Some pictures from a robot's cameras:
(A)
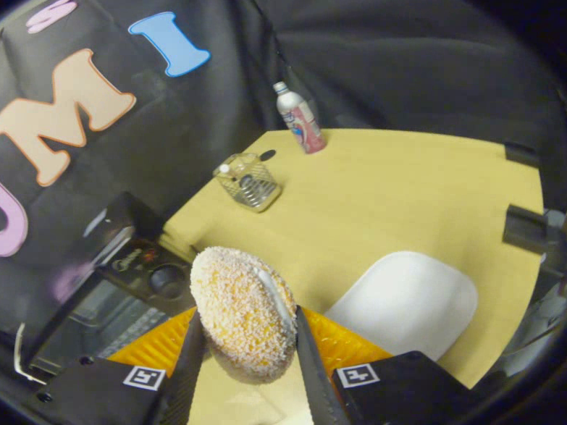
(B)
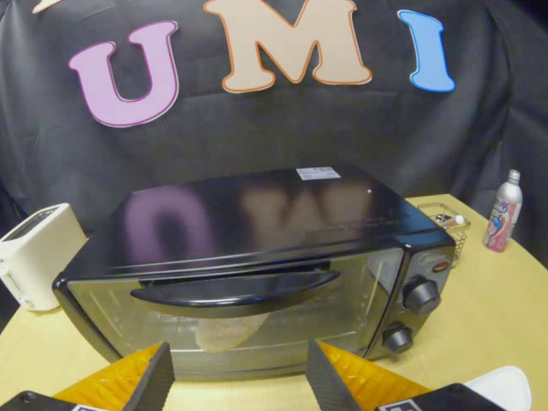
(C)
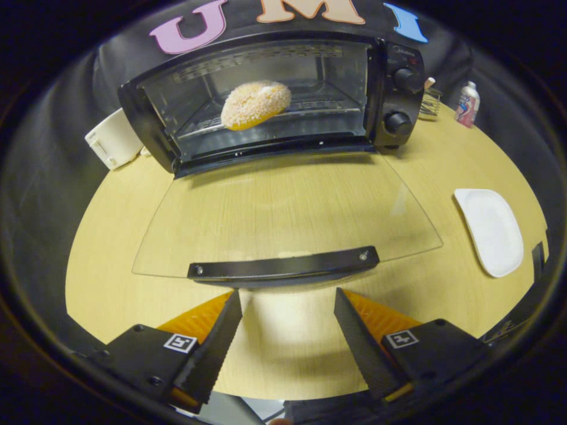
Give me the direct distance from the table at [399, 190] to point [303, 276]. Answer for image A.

About 21.5cm

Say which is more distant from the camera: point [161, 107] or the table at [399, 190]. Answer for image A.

Point [161, 107]

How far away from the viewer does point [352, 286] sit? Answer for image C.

About 15.1cm

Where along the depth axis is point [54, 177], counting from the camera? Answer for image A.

About 38.8cm

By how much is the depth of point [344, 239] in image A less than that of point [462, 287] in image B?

5.4cm

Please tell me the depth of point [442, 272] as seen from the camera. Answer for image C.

About 13.9cm

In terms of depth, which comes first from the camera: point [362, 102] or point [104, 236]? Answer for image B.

Point [104, 236]

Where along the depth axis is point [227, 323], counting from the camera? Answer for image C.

About 10.1cm

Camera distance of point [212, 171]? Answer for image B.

About 63.6cm

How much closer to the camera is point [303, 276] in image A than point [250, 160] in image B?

33.5cm

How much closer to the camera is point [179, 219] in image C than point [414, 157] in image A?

16.8cm

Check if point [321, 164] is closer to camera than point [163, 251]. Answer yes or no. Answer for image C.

No

